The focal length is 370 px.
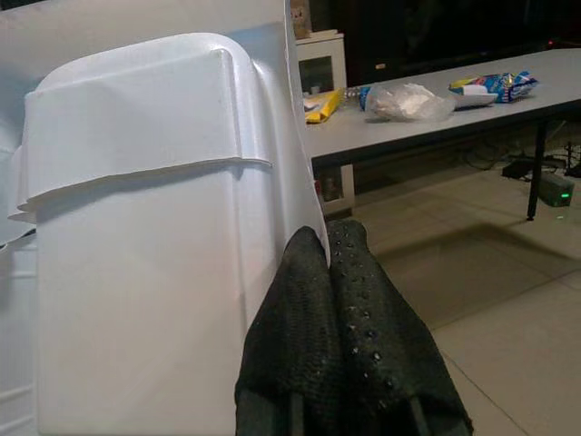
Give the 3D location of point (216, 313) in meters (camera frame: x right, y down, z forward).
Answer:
(-0.019, 0.024, 0.089)

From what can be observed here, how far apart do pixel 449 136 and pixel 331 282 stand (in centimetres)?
62.2

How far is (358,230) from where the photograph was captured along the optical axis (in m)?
0.082

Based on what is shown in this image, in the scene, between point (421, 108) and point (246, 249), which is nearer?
point (246, 249)

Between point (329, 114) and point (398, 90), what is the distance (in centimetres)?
16.3

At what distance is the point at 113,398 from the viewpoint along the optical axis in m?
0.090

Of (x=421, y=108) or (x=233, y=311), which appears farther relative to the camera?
(x=421, y=108)

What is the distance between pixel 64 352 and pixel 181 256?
0.040m

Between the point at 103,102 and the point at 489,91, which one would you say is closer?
the point at 103,102

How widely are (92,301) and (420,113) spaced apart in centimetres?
66.6

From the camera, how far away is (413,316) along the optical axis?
0.213ft

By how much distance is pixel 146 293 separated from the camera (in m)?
0.092

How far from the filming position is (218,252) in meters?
0.091

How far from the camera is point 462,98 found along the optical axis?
698mm

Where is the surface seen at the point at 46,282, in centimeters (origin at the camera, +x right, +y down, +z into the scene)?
(-6.6, 1.8, 9.8)

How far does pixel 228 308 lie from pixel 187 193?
0.100 feet

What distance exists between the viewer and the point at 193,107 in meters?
0.095

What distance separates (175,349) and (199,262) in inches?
0.85

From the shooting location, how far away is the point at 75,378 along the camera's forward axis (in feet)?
0.304

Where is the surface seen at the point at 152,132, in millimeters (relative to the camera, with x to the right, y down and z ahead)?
(-37, -21, 95)

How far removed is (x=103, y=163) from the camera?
9.6 centimetres
